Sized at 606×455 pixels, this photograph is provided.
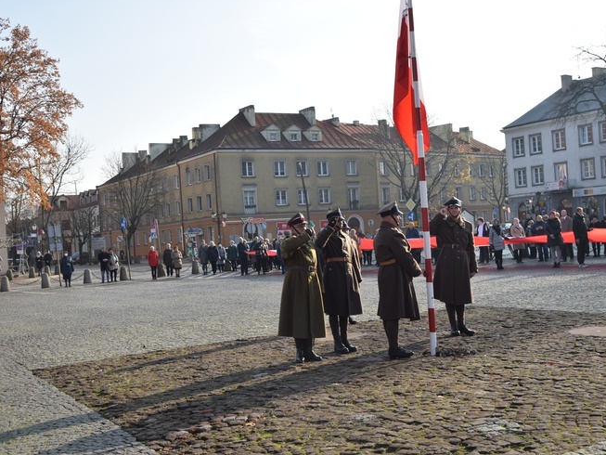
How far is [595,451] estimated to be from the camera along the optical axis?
5.23 m

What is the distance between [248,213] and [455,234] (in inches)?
2659

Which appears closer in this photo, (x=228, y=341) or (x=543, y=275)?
(x=228, y=341)

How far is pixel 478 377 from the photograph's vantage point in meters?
8.03

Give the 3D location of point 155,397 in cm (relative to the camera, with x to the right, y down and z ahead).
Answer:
(-146, 168, 822)

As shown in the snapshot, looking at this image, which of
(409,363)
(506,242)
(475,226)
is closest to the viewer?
(409,363)

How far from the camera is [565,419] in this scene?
614 cm

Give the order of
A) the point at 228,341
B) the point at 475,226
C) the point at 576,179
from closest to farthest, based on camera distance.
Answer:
1. the point at 228,341
2. the point at 475,226
3. the point at 576,179

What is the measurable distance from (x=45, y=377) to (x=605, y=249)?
2455 centimetres

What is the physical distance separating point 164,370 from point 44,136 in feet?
123

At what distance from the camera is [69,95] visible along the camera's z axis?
45910 millimetres

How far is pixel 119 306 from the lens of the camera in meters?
22.0

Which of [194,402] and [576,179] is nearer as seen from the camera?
[194,402]

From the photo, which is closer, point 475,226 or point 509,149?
point 475,226

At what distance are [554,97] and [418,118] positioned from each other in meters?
68.3

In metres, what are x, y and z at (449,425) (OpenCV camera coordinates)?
(1.10, 1.49, 6.21)

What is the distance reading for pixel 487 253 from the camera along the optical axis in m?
32.8

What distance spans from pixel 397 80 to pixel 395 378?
3.84 metres

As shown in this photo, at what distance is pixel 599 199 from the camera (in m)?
66.6

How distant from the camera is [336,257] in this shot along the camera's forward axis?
35.6ft

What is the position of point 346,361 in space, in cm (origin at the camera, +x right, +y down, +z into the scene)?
(52, 158, 979)

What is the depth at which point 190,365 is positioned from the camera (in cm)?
1019

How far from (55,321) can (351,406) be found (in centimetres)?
1260
